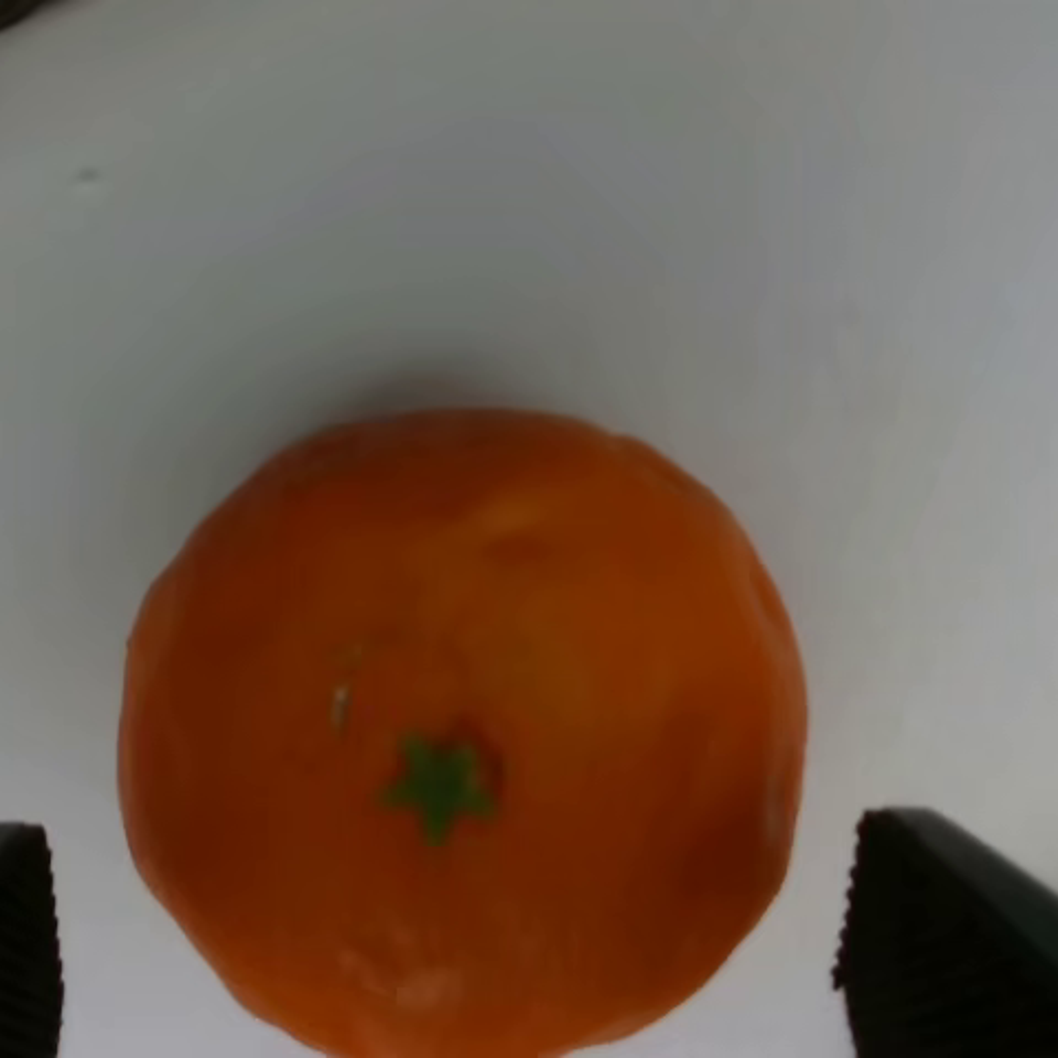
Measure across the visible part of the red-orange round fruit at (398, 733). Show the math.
True size ≈ 7.6 cm
Edge pixels: (122, 733), (803, 733)
Size in the image = 803 - 122 = 681 px
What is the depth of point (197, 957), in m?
0.190
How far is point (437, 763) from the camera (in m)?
0.135
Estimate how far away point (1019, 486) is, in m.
0.175
